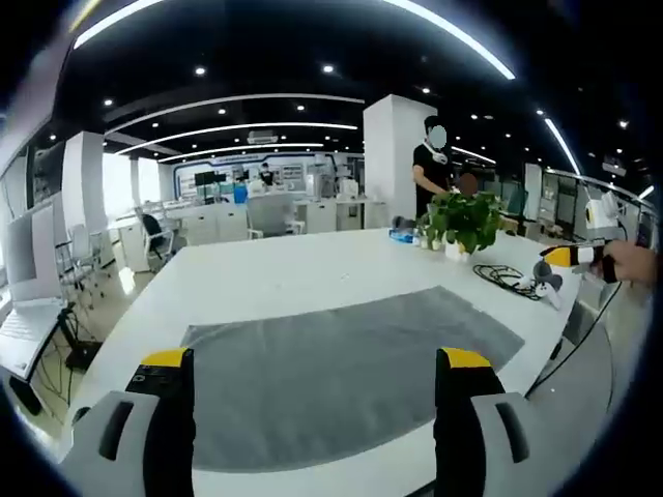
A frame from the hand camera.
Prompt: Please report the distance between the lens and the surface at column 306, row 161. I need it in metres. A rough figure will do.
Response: 5.73 metres

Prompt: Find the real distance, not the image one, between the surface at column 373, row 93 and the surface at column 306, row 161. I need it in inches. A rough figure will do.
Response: 115 inches

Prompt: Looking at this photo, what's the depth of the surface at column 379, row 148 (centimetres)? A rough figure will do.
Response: 345 centimetres

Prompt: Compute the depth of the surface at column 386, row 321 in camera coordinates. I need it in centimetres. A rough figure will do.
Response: 47 centimetres

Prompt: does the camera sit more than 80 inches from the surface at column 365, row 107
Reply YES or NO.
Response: YES

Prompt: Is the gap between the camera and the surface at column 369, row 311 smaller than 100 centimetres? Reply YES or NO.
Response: YES

